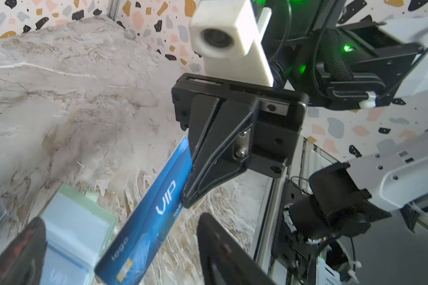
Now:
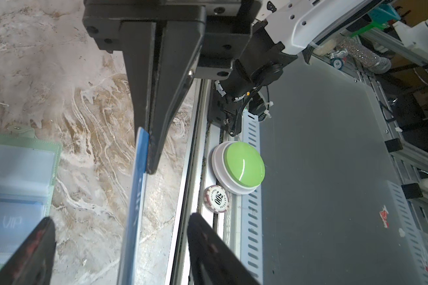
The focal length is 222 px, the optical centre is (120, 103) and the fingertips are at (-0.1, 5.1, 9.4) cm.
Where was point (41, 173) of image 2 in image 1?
[93, 239]
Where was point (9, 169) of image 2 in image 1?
[69, 224]
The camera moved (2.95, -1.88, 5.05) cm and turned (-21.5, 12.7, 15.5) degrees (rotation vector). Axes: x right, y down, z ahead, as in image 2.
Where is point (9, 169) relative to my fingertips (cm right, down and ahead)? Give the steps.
In image 1: (69, 224)
Lens distortion: small, but non-square pixels can throw off triangulation
Estimated depth ~ 29.5 cm
Right of the camera ~ -14.7 cm
Down from the camera ~ 8.2 cm
From the fingertips = (right, down, depth) - fingertips = (-14.7, 8.2, 29.5) - (-0.1, 5.1, 9.4) = (-14.6, 3.1, 20.1) cm
If I closed now, would that point be between the fingertips? no
